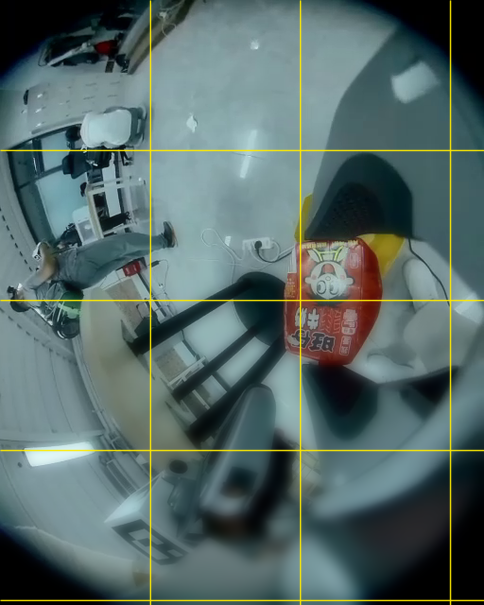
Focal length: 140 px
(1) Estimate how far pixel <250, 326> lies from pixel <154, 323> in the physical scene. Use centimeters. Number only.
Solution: 222
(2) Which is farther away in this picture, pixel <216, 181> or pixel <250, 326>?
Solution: pixel <250, 326>
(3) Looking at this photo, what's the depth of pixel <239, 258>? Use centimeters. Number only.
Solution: 89
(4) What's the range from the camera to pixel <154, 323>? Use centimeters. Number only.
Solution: 254
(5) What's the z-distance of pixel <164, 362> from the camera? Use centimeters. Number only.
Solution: 306
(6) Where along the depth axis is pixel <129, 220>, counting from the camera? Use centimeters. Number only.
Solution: 251
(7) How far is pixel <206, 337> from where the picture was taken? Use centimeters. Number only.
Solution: 213
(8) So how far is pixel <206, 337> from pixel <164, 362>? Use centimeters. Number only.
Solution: 181
